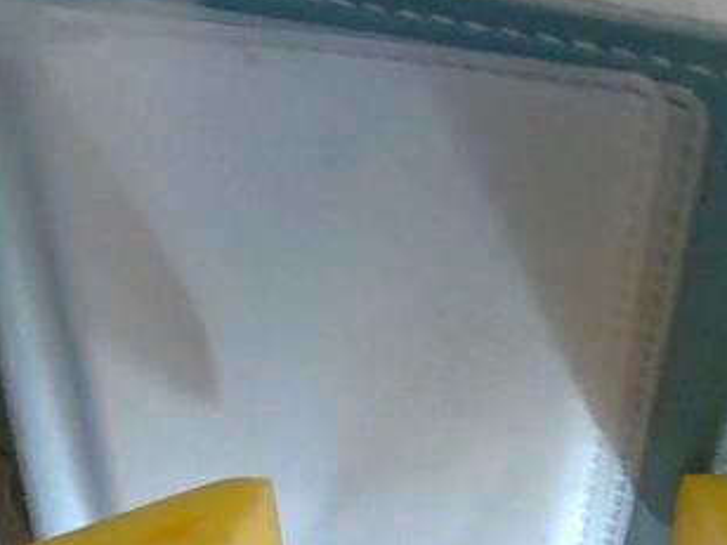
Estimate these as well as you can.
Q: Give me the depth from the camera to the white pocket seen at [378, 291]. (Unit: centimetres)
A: 10.1 centimetres
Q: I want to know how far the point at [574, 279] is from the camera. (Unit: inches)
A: 3.8 inches
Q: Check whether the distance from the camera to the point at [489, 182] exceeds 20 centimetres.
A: no
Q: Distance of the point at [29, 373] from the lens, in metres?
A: 0.113 metres
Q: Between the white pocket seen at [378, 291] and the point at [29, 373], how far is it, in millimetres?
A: 43 millimetres
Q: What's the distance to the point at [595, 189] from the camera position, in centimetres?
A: 9.1 centimetres
